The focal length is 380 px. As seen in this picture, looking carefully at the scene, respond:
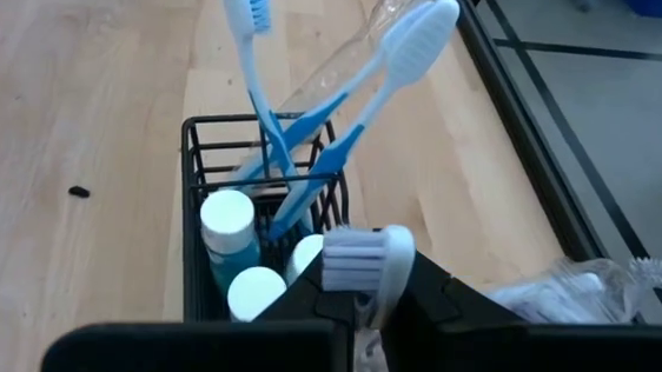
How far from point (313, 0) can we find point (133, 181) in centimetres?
23.9

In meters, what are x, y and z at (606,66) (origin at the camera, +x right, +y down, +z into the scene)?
(1.272, -0.554, 1.747)

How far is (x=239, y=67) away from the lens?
0.998 ft

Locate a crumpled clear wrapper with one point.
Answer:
(569, 289)

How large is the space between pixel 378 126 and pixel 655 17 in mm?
2607

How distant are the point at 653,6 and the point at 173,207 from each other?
2.746 metres

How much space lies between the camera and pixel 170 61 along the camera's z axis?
0.295 meters

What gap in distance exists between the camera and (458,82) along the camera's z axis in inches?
13.32

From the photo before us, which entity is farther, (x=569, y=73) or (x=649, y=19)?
(x=649, y=19)

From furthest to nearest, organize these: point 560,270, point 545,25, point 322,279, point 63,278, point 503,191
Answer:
1. point 545,25
2. point 503,191
3. point 560,270
4. point 63,278
5. point 322,279

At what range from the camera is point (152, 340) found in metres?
0.034

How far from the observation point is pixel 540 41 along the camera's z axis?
1.756m

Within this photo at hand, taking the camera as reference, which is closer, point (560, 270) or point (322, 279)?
point (322, 279)

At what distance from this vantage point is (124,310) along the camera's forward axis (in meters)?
0.208

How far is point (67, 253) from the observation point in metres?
0.216

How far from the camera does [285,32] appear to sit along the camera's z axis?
0.333 m

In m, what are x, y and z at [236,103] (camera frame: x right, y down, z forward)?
(-0.073, -0.064, 0.287)

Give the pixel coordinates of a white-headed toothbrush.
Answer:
(366,258)

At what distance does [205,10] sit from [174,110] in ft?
0.375
